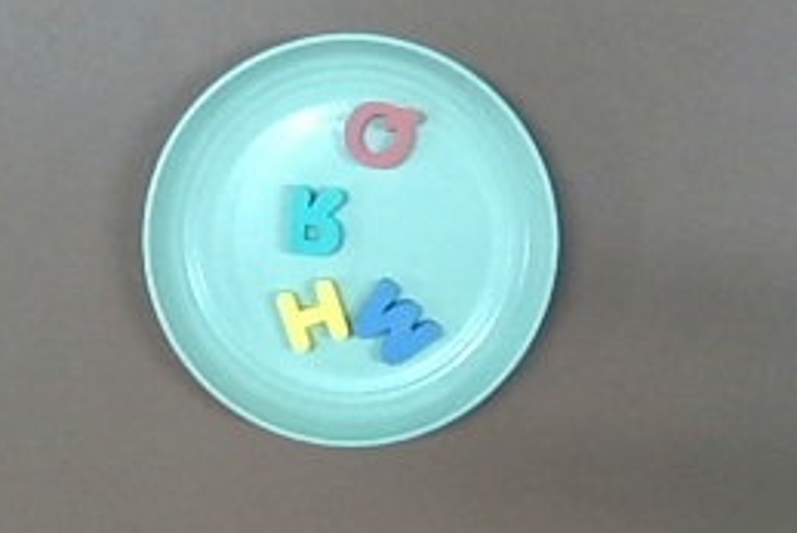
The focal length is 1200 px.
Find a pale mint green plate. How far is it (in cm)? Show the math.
Location: (460, 223)
Opposite edges: (146, 240), (558, 240)
Apparent size = 558 - 146 = 412 px
Actual size: about 19.9 cm
Distance from the camera = focal length * actual size / apparent size = 1200 * 19.9 / 412 = 58.0 cm
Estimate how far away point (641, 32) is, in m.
0.58
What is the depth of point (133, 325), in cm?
60.9
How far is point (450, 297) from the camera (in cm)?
59.8
